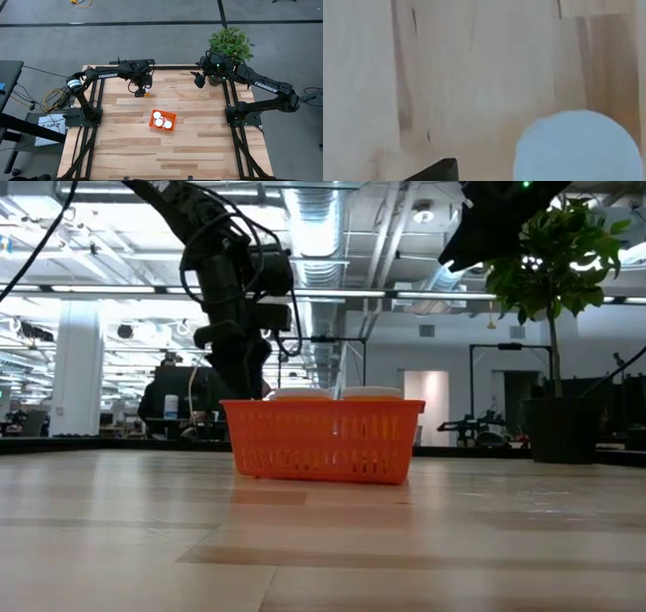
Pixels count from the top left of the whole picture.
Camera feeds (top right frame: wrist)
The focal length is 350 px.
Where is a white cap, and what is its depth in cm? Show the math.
Pixel: (577, 174)
Edges: (512, 174), (642, 174)
Span in the image = 642 − 512 = 130 px
Real span ≈ 4.4 cm
Depth = focal length × real span ÷ span in the image = 350 × 4.4 ÷ 130 = 11.8 cm
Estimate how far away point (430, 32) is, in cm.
19.1
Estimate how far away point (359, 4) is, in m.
0.194
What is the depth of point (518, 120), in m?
0.188
